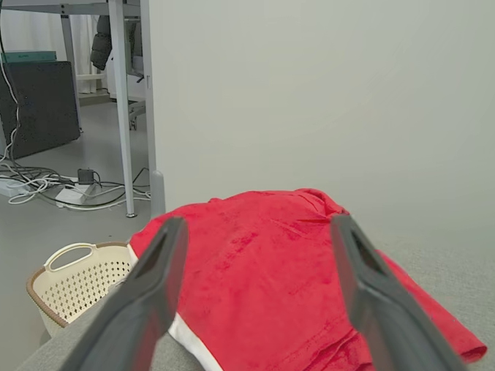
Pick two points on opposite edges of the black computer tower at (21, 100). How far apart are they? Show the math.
True size ~ 48.6 cm
Edge pixels: (18, 62), (27, 154)
Size in pixels = sqrt((27 - 18)**2 + (154 - 62)**2) = 92 px
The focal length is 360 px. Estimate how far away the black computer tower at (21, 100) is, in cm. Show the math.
Distance = focal length * true size / size in pixels = 360 * 48.6 / 92 = 190.2 cm
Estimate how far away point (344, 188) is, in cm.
86.4
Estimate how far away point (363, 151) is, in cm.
81.6
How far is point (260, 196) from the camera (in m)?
0.402
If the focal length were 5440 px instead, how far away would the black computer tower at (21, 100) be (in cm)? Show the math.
Distance = focal length * true size / size in pixels = 5440 * 48.6 / 92 = 2873.7 cm
